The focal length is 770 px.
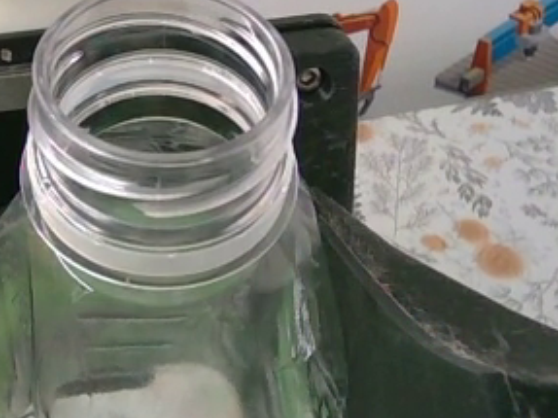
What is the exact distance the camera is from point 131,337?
11.7cm

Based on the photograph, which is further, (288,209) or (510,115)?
(510,115)

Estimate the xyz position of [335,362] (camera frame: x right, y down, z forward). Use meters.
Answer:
(0.008, 0.023, 0.123)

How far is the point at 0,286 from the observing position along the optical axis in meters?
0.120

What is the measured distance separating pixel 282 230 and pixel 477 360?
5.0cm

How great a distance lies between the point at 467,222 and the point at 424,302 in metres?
0.677

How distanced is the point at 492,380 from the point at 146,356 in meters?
0.060

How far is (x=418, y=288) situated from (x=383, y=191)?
69.3 centimetres

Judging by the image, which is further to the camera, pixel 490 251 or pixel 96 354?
pixel 490 251

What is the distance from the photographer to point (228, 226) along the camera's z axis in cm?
11.3

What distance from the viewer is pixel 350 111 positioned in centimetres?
16.3

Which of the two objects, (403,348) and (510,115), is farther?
(510,115)

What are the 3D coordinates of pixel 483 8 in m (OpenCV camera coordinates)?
(0.233, -0.232, 0.904)

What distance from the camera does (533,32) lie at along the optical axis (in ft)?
3.111

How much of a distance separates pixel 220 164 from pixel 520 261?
650mm

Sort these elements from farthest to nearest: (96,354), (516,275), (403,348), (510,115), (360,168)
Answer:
1. (510,115)
2. (360,168)
3. (516,275)
4. (96,354)
5. (403,348)

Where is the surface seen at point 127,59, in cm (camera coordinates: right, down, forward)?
(-2.5, -2.5, 12.5)

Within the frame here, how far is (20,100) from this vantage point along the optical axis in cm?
16.3

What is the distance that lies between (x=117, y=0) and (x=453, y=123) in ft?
2.559

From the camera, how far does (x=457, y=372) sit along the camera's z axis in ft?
0.262

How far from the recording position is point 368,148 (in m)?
0.837

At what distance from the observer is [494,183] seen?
79.4cm

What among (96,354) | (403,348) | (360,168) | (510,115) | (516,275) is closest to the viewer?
(403,348)
